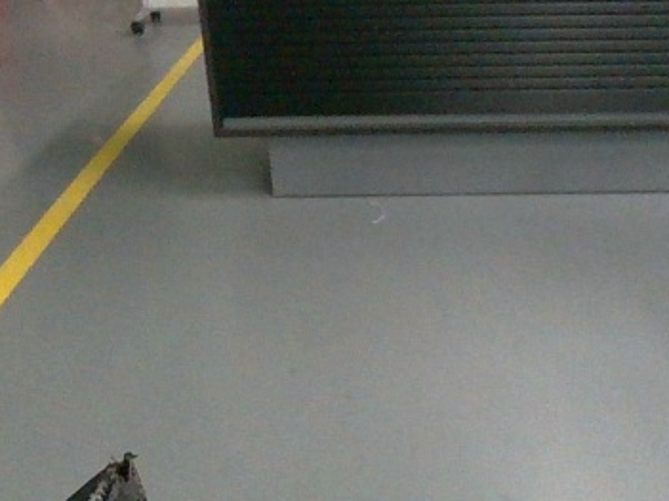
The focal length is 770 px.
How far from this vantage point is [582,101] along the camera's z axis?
145.2 cm

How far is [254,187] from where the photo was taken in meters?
1.71

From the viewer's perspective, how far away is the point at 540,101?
1.46 meters

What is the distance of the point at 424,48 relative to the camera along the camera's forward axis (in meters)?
1.43

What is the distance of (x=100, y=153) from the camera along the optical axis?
190.4 centimetres

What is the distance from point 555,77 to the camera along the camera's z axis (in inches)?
56.43

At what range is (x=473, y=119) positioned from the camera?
147.7 centimetres
